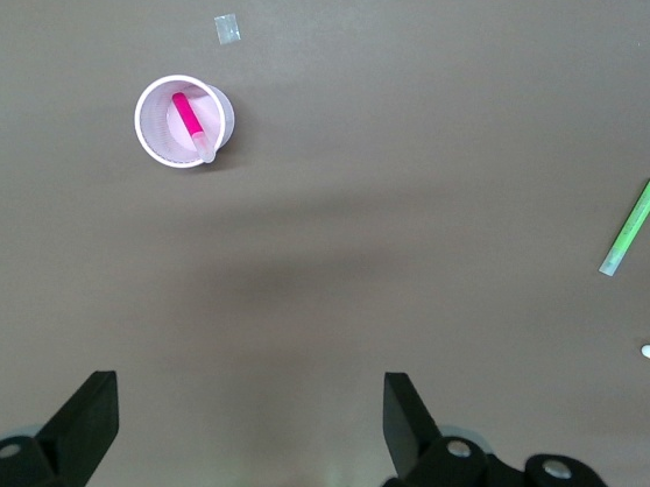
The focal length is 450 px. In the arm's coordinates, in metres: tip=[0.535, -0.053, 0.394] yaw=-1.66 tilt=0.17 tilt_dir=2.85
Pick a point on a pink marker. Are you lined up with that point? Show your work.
Pink marker: at (182, 105)
Where the gripper would land: (282, 180)
Error right in the image ≈ -0.109 m
Error up in the image ≈ 0.093 m
Image right, in the arm's axes = (cos(yaw), sin(yaw)) = (cos(-1.66), sin(-1.66)) = (-0.089, -0.996)
Image up, in the arm's axes = (-sin(yaw), cos(yaw)) = (0.996, -0.089)
Move = error right · image right + error up · image up = -0.109 · (-0.089, -0.996) + 0.093 · (0.996, -0.089) = (0.102, 0.100) m
Goal = tip + move = (0.535, -0.053) + (0.102, 0.100) = (0.637, 0.047) m
Distance to move = √(0.102² + 0.100²) = 0.143 m
Lined up (within 0.02 m)? 0.143 ≥ 0.02, so no
